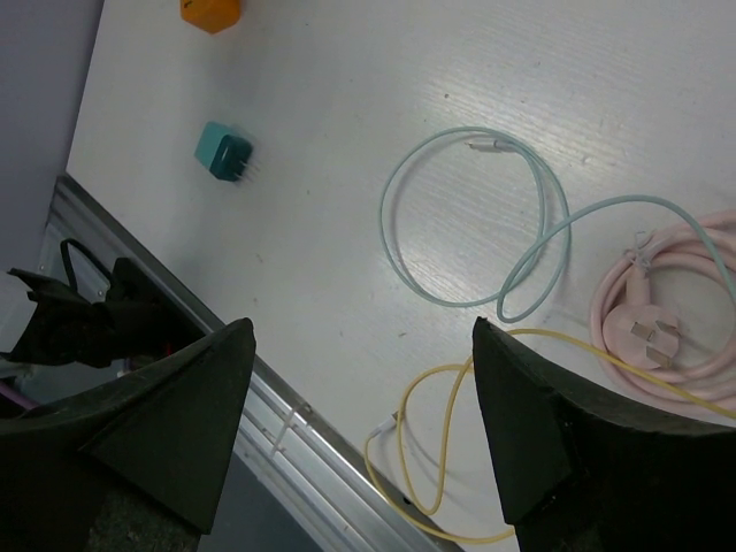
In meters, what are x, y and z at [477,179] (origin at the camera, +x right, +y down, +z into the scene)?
(0.070, -0.065, 0.314)

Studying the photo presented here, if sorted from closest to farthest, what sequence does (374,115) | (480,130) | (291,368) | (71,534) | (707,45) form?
(71,534) < (707,45) < (480,130) < (374,115) < (291,368)

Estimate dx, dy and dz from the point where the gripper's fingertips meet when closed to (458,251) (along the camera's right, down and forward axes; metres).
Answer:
(0.064, -0.035, 0.175)

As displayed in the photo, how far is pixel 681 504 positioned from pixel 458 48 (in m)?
0.327

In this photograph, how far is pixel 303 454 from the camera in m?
0.411

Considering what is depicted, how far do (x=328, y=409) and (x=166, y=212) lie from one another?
0.962ft

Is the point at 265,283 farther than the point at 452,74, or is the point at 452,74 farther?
the point at 265,283

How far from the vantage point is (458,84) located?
0.319 m

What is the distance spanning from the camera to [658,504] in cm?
5.4

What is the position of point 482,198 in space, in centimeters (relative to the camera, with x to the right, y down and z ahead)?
(7.3, -5.2, 31.3)

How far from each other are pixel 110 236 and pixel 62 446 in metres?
0.585

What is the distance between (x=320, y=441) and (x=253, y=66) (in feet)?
1.155

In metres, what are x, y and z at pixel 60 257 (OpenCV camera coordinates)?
(-0.452, -0.024, 0.639)

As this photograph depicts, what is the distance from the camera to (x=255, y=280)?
43.5 cm

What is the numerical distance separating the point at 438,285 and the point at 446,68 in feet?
0.514

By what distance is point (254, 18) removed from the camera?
0.422 meters

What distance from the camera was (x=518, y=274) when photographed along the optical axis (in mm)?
303

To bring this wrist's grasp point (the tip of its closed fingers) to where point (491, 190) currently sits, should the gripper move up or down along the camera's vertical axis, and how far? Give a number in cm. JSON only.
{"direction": "up", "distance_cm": 7.6}

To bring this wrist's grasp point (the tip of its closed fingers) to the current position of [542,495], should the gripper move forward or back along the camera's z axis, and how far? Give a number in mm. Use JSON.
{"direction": "back", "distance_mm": 66}

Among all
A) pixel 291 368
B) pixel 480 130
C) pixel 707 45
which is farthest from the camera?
pixel 291 368

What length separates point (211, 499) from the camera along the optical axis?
0.113m

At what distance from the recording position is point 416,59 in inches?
13.20

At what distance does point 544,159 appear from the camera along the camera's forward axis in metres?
0.291

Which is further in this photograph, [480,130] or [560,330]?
[480,130]

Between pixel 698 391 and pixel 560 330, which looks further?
pixel 560 330

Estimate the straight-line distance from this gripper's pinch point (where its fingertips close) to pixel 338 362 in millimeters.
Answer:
245
